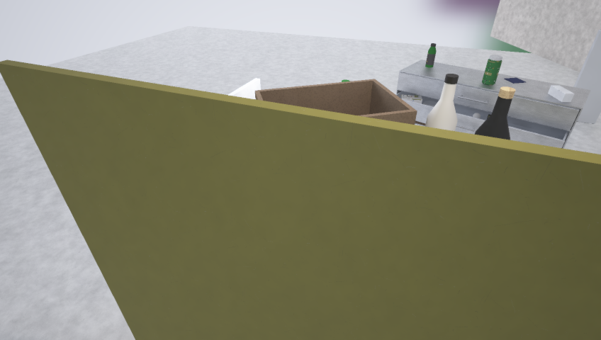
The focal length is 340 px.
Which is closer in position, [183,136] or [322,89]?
[183,136]

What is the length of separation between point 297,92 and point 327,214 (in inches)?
24.80

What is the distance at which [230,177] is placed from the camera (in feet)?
1.642

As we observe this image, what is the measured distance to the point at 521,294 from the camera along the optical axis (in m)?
0.398

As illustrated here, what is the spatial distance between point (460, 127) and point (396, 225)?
1553 mm

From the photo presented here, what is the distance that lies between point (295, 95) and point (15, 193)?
6.495 feet

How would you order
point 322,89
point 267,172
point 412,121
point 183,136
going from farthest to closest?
point 322,89
point 412,121
point 183,136
point 267,172

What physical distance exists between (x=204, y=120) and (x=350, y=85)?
675 millimetres

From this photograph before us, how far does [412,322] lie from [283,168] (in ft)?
0.985

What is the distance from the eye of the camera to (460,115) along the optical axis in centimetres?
177.8

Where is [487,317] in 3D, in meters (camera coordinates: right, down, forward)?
(0.242, 0.191, 0.438)

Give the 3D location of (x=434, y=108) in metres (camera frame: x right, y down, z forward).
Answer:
(0.348, -0.160, 0.880)

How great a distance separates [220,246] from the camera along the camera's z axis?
60.6 centimetres

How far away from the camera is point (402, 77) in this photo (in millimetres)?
2021

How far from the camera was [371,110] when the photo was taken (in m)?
1.090

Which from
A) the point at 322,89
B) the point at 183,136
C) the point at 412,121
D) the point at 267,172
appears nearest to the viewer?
the point at 267,172

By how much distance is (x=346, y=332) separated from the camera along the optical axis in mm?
584

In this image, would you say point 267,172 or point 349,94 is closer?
point 267,172

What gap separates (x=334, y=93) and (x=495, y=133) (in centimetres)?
46.3

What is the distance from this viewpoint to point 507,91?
736 mm

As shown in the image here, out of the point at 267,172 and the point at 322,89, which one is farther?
the point at 322,89

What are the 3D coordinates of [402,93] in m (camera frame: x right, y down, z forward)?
(0.642, -0.481, 2.132)

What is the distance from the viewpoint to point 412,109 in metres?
0.861
